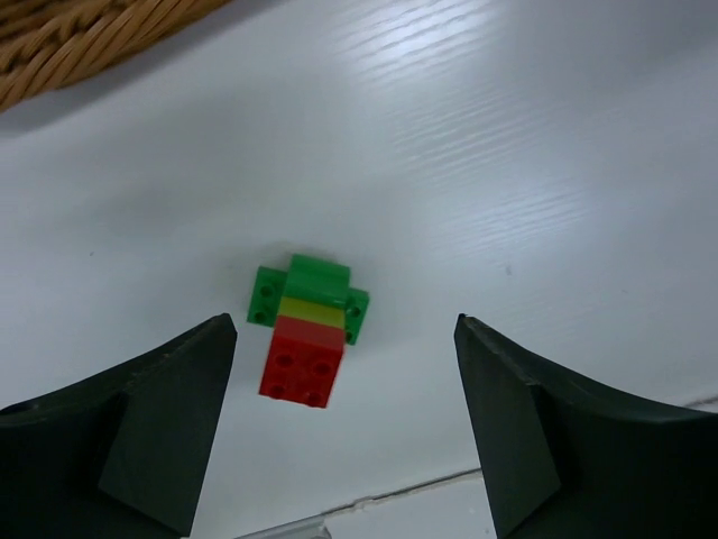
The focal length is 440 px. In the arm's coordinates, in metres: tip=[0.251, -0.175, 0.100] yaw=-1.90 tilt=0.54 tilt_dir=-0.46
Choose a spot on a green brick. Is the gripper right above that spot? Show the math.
Green brick: pixel (318, 281)
Where the gripper would land: (336, 246)
Gap right in the image ≈ -0.011 m
Gap up in the image ≈ -0.012 m
Image right, in the arm's axes = (cos(yaw), sin(yaw)) = (cos(-1.90), sin(-1.90)) = (-0.323, -0.946)
Image up, in the arm's axes = (-sin(yaw), cos(yaw)) = (0.946, -0.323)
Move = gap right × image right + gap up × image up = -0.011 × (-0.323, -0.946) + (-0.012) × (0.946, -0.323) = (-0.008, 0.014) m
New position = tip + move = (0.251, -0.175) + (-0.008, 0.014) = (0.243, -0.161) m
Length of the move = √((-0.008)² + 0.014²) = 0.016 m
Lined up (within 0.02 m)? 0.016 < 0.02, so yes
